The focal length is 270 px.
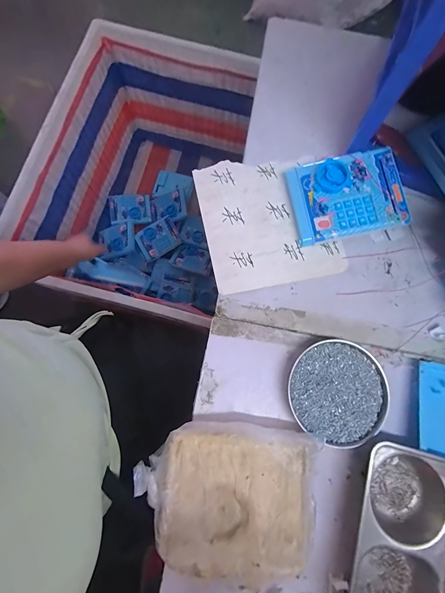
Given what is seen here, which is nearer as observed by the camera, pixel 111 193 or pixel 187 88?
pixel 187 88

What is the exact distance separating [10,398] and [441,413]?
0.50 meters

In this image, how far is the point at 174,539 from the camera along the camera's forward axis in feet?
1.03

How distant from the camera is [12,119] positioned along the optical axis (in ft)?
4.26

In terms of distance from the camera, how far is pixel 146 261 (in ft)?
3.43

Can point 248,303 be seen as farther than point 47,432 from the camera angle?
Yes

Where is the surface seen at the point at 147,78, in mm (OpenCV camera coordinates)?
(-266, -772, 947)

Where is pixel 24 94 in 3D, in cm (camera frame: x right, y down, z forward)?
(-94.7, -96.7, 128.0)

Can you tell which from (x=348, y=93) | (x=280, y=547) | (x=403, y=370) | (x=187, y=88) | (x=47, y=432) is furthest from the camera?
(x=187, y=88)

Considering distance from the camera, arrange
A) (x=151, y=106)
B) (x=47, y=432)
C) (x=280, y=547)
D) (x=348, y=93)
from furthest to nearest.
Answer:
(x=151, y=106), (x=348, y=93), (x=280, y=547), (x=47, y=432)

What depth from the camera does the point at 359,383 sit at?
0.37m

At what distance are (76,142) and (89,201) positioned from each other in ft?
0.69

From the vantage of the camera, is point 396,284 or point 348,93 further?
point 348,93

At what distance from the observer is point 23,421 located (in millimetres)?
225

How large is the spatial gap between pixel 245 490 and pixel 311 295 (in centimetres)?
27.4

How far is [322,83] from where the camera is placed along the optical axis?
19.02 inches

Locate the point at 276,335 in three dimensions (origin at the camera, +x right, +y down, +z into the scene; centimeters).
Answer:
(8.0, 5.8, 39.8)

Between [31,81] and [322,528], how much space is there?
193.1 centimetres

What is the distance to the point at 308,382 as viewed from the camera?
37.4 centimetres

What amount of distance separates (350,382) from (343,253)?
0.641 feet

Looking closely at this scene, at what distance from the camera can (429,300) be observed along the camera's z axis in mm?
411

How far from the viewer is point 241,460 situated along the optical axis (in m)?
0.34

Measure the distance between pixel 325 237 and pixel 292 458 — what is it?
0.31 meters
